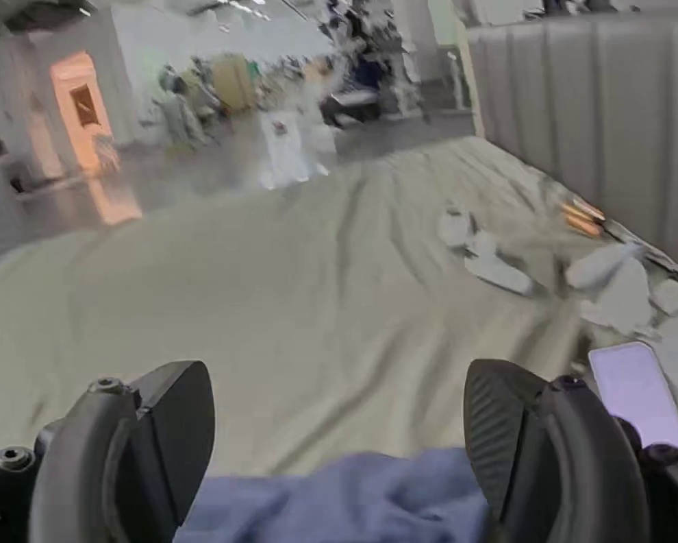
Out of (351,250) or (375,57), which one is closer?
(351,250)

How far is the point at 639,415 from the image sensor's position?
0.991 feet

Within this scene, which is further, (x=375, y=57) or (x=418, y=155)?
(x=375, y=57)

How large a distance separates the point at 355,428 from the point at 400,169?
32.20 inches

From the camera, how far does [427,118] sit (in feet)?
11.732

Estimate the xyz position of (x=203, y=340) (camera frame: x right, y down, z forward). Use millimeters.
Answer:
(-217, 116, 603)

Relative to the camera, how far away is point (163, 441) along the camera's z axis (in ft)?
0.225

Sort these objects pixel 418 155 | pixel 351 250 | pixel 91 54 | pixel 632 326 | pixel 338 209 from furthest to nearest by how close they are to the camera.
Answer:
1. pixel 91 54
2. pixel 418 155
3. pixel 338 209
4. pixel 351 250
5. pixel 632 326

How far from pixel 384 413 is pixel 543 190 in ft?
1.869

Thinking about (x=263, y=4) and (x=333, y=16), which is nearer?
(x=333, y=16)

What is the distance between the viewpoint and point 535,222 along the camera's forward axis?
65.1 cm

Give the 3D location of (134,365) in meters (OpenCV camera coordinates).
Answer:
(-0.327, 0.164, 0.572)

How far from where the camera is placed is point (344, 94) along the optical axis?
395.6cm

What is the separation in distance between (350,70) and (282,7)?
3.181 m

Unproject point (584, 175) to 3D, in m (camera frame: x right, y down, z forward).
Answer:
(0.466, -0.163, 0.625)

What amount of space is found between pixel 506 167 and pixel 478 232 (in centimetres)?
30.3

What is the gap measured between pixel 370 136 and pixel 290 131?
5.089ft

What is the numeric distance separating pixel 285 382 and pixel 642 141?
608 millimetres

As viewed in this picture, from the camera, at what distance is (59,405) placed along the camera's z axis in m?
0.504

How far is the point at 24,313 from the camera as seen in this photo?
0.798 meters

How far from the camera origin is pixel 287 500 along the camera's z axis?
1.097 feet

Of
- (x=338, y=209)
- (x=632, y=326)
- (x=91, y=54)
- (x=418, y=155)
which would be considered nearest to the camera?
(x=632, y=326)

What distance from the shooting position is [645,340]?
0.367m
